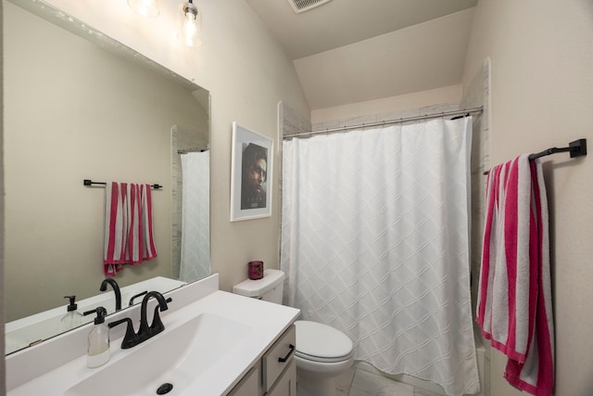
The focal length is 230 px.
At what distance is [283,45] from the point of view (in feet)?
6.59

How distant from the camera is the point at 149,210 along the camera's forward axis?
100cm

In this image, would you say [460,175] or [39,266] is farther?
[460,175]

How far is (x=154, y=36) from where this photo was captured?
101cm

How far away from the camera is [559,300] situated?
30.1 inches

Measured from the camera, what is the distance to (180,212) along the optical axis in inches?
43.8

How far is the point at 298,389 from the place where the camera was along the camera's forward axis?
1.43 m

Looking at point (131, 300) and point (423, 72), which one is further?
point (423, 72)

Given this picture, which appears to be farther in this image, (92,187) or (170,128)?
(170,128)

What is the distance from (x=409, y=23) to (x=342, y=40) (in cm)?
51

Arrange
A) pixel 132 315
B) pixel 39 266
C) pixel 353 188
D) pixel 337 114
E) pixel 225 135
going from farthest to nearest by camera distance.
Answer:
pixel 337 114
pixel 353 188
pixel 225 135
pixel 132 315
pixel 39 266

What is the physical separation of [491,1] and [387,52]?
758 mm

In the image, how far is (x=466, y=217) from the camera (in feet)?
4.68

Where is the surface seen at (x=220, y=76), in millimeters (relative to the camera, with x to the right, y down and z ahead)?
(-443, -712, 1354)

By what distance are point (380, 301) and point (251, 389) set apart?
1136mm

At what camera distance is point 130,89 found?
93 centimetres

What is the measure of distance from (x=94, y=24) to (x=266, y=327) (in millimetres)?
1286

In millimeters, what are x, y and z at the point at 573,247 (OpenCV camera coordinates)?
(852, 151, 711)

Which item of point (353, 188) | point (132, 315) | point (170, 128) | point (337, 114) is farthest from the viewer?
point (337, 114)

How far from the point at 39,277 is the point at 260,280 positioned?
41.4 inches

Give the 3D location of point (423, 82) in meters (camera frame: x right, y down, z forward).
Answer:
(1.18, -1.07, 2.13)

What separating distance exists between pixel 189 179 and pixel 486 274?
1.47 metres

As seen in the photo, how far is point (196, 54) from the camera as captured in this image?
1212 mm
